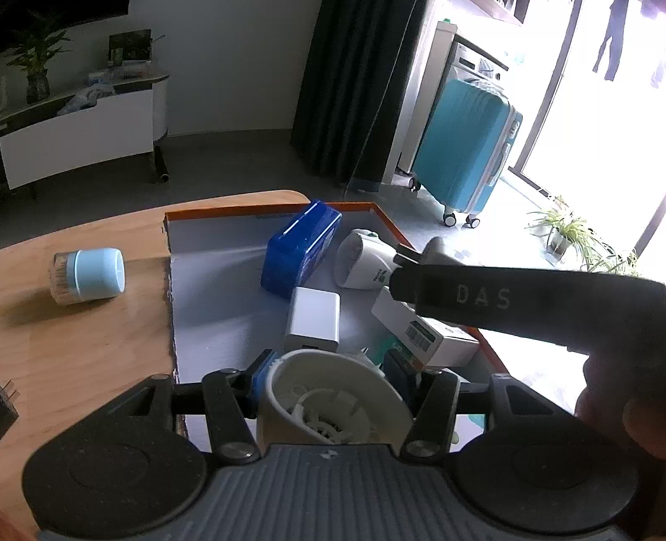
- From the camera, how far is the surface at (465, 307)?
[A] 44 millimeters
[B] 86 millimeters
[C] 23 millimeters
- [B] 86 millimeters
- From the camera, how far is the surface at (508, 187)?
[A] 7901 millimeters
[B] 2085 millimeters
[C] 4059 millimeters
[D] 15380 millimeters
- [B] 2085 millimeters
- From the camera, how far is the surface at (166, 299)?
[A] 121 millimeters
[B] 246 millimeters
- [B] 246 millimeters
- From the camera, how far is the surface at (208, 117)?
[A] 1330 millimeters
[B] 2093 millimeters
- [A] 1330 millimeters
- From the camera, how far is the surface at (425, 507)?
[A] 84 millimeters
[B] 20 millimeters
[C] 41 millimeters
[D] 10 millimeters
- [C] 41 millimeters
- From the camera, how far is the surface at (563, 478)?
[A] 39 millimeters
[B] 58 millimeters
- [A] 39 millimeters
